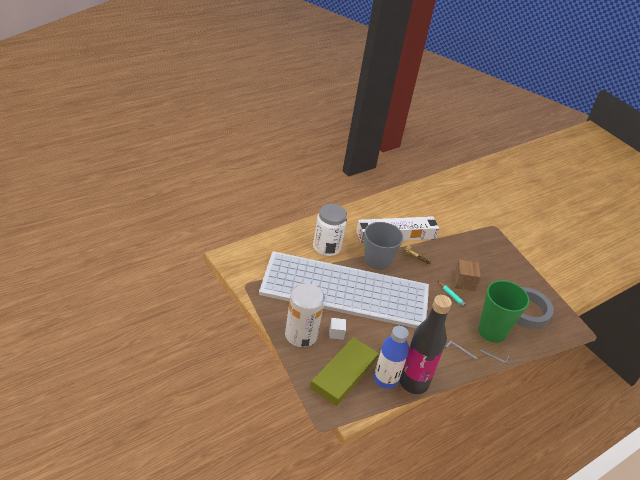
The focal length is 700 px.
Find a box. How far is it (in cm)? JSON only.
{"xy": [344, 371], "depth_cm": 133.0}
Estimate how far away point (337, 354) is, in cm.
135.9
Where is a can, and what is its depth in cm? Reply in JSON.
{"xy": [304, 315], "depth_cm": 132.3}
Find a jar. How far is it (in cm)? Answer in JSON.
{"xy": [330, 229], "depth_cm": 153.8}
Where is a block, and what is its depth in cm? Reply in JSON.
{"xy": [467, 275], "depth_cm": 154.1}
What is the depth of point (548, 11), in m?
3.65
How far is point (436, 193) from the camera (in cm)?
183.1
